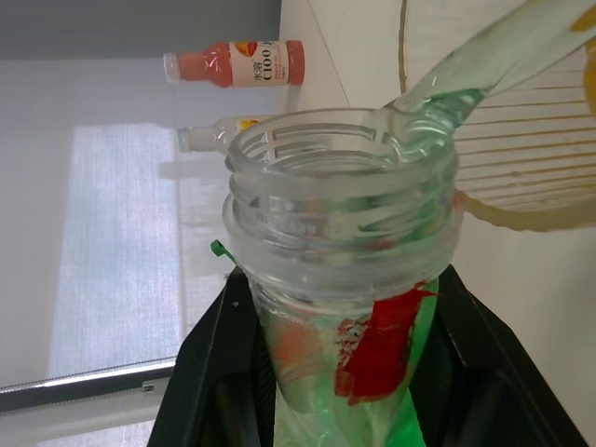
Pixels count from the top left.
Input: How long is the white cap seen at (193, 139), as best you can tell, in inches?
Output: 2 in.
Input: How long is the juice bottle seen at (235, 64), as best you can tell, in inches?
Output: 8 in.
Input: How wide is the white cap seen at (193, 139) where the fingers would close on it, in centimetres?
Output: 4 cm.
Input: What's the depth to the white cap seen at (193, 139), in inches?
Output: 22 in.
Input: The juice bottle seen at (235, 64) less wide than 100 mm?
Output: Yes.
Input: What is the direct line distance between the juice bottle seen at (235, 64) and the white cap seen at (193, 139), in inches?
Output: 5 in.
